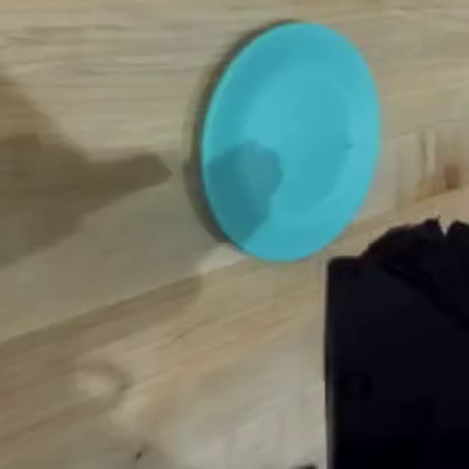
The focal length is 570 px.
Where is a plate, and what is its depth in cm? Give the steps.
Position in the image: (292, 124)
Opposite edges: (289, 24), (289, 259)
Size in the image = 259 - 24 = 235 px
Actual size ≈ 11.3 cm
Depth = focal length · actual size / size in the image = 570 · 11.3 / 235 = 27.4 cm
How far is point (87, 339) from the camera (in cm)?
22.5
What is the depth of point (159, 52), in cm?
22.3
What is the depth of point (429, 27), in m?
0.341
